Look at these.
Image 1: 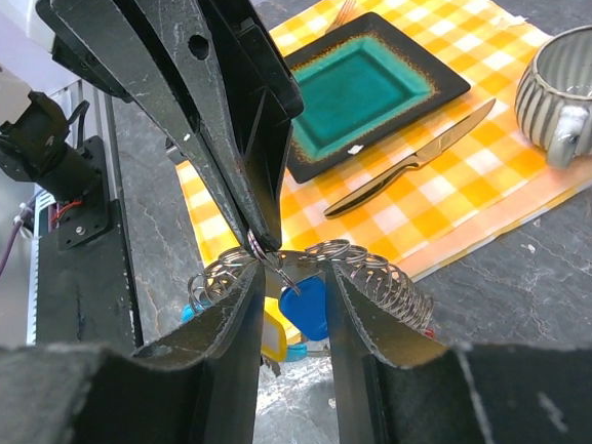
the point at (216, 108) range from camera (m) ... 0.151
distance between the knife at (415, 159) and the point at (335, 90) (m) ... 0.147
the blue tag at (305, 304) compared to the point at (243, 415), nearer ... point at (243, 415)
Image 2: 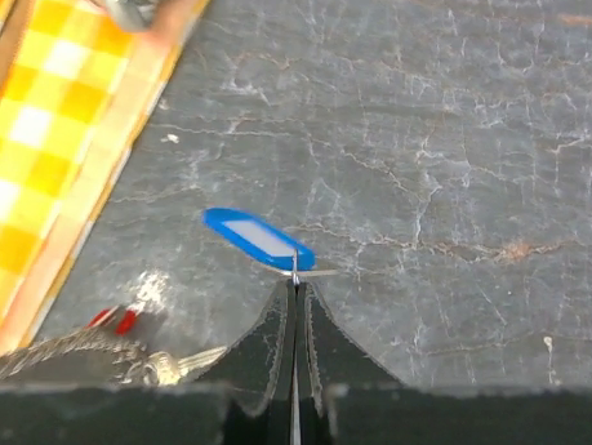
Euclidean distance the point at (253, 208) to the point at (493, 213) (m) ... 0.151
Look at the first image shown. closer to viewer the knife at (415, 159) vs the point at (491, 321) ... point at (491, 321)
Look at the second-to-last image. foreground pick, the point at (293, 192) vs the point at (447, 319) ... point at (447, 319)
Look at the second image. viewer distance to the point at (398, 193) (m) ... 0.319
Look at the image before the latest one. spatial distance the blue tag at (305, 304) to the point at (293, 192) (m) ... 0.260
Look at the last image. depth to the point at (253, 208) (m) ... 0.320
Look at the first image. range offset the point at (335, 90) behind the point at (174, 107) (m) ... 0.330
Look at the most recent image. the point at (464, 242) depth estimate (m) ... 0.310
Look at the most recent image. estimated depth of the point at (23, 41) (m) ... 0.350
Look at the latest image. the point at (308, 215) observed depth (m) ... 0.318
